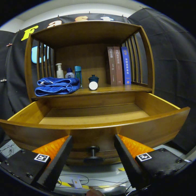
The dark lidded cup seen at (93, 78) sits 53 cm from the camera.
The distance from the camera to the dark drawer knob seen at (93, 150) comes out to 13 cm.
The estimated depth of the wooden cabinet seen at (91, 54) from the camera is 60 cm.
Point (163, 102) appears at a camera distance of 24 cm.
